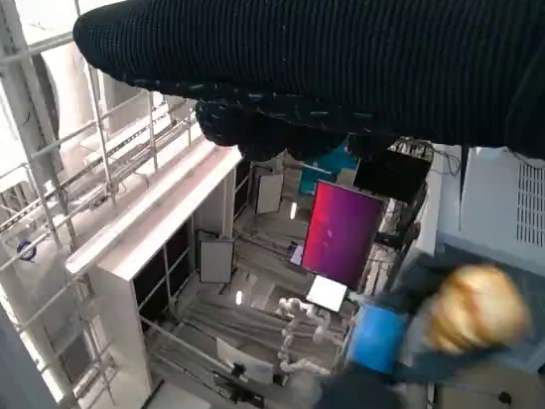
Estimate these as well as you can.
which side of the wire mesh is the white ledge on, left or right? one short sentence The white ledge is to the right of the wire mesh.
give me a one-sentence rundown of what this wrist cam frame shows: A tilted view of a cluttered lab-like room with a lit monitor, white robot-arm-like equipment and a metal wire grid, with dark ribbed material across the top and a blurry tan object at the right.
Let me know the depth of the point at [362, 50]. 7.0 centimetres
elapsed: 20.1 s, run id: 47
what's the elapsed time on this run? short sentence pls The elapsed time is 20.1 s.
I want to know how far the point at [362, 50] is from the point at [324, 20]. 0.9 centimetres
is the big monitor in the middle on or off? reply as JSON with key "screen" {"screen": "on"}
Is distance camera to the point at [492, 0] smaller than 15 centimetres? yes
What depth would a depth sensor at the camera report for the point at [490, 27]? 6.5 centimetres
